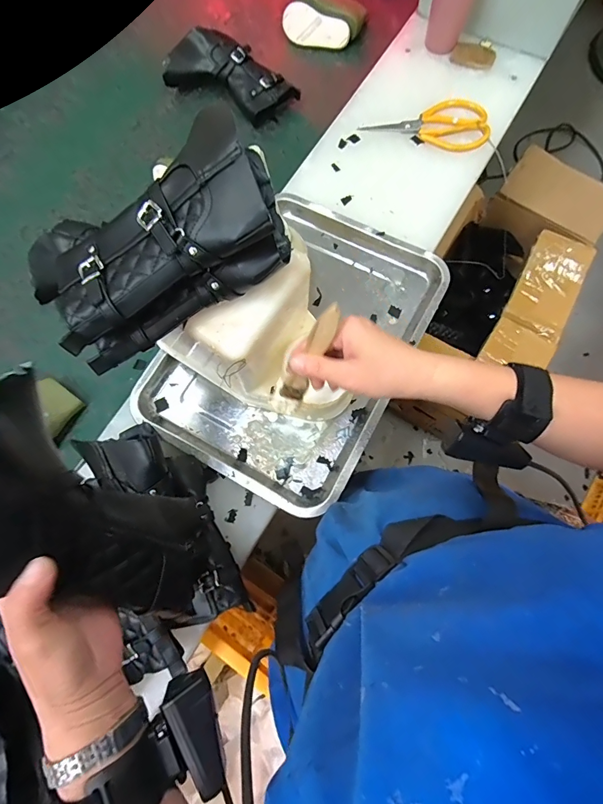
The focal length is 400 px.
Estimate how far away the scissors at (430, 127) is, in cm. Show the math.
Edge pixels: (357, 129), (490, 129)
Actual size across the view: about 20.7 cm
Apparent size = 490 - 357 = 133 px
Depth = focal length * actual size / apparent size = 400 * 20.7 / 133 = 62.3 cm
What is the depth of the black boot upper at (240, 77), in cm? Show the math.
Edge pixels: (176, 44), (298, 100)
Actual size across the view: about 23.5 cm
Apparent size = sqrt((298 - 176)^2 + (100 - 44)^2) = 134 px
Depth = focal length * actual size / apparent size = 400 * 23.5 / 134 = 70.1 cm
